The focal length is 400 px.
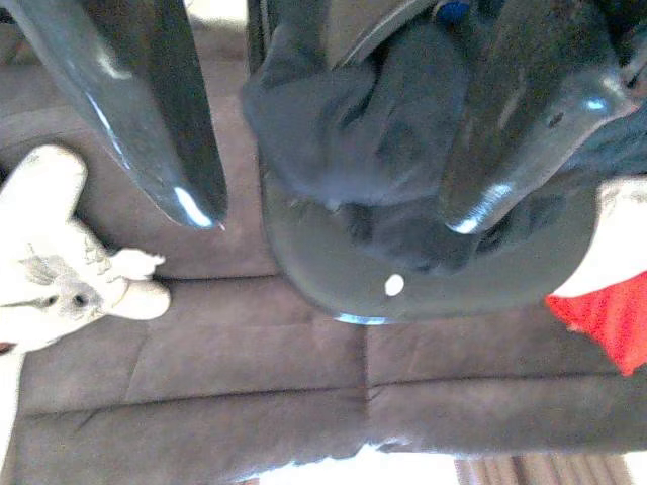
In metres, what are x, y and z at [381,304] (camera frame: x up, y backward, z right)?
(-0.069, -0.512, 0.075)

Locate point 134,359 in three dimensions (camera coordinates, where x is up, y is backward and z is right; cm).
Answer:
(-27.4, -100.9, -46.9)

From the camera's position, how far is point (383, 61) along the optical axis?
0.248 metres

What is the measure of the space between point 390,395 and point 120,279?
738mm

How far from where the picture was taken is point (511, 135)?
70 mm

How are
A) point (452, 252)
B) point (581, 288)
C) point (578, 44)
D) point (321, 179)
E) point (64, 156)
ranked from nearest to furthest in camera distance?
point (578, 44) < point (321, 179) < point (452, 252) < point (64, 156) < point (581, 288)

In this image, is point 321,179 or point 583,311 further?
point 583,311

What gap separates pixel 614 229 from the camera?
75.3 centimetres

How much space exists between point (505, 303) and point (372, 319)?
175mm

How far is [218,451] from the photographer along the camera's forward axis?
101.6 cm

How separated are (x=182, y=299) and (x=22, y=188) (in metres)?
0.480

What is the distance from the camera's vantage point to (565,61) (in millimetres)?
60

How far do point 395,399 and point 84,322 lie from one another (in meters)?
0.784

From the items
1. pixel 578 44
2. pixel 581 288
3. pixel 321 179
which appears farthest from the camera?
pixel 581 288

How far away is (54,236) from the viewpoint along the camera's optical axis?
67.3 cm

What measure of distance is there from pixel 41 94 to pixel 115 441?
79.4 cm

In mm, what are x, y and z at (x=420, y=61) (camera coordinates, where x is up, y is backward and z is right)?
(115, -244, 59)

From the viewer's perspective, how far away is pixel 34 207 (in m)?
0.628

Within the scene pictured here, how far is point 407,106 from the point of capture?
246 millimetres

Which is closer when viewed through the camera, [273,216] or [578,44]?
[578,44]

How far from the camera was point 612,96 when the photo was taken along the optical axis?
2.31 inches

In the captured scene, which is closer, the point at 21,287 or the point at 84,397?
the point at 21,287

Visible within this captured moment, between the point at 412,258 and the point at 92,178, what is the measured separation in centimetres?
58.2
